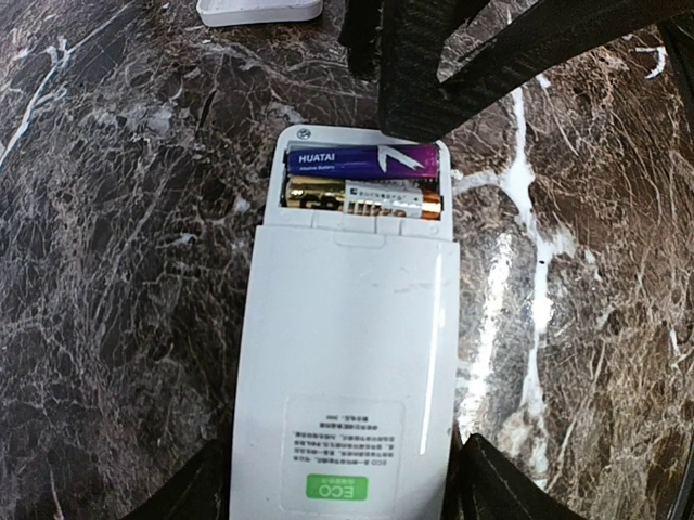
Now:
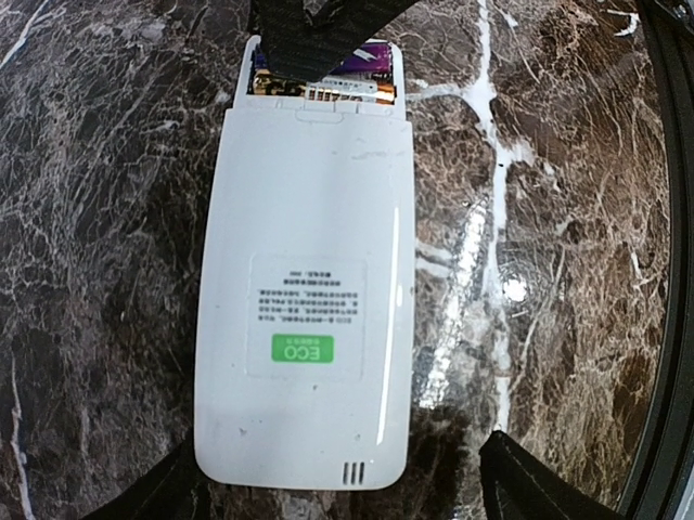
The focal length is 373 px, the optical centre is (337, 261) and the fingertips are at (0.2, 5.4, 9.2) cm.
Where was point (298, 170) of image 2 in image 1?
[334, 305]
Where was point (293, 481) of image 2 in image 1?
out of view
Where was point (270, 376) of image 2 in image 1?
[304, 510]
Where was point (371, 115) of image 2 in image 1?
[416, 236]
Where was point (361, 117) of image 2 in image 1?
[405, 240]
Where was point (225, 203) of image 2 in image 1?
[258, 340]
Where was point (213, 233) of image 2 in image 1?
[246, 370]
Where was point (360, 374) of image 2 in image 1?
[392, 511]
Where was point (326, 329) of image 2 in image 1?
[361, 471]
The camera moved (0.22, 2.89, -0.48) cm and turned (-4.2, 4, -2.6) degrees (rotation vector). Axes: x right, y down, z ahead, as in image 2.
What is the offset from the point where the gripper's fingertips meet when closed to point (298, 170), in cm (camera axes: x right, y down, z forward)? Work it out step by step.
Same point in image 1: (334, 305)
Lens distortion: small
With the camera's turn undone = (334, 305) rotated by (4.2, -4, 2.6) degrees = (307, 277)
Shift in y = 277 - 170 = 107 px
Pixels from centre = 277 - 261 = 16 px
Depth = (focal length * move down - pixels from centre * move ahead) / shift = (373 * 2.89 - 16 * (-0.48)) / 107 = (1077.97 - (-7.68)) / 107 = 1085.65 / 107 = 10.1 cm
Right of the camera = (x - centre x) * depth / focal length = (298 - 337) * 10.1 / 373 = -1.1 cm
Down from the camera = (y - centre y) * depth / focal length = (170 - 261) * 10.1 / 373 = -2.5 cm
From the fingertips = (right, down, depth) - fingertips = (-1.1, -2.5, 10.1) - (0.2, 5.4, 9.2) = (-1.3, -7.9, 0.9) cm
Between the fingers? no
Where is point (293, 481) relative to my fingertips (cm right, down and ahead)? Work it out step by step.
Same point in image 1: out of view, so can't triangulate
Depth by eye ~ 8.1 cm
Right of the camera ~ -1.1 cm
Down from the camera ~ 5.5 cm
From the fingertips = (right, down, depth) - fingertips = (-1.1, 5.5, 8.1) - (0.2, 5.4, 9.2) = (-1.3, 0.1, -1.1) cm
Between the fingers? yes
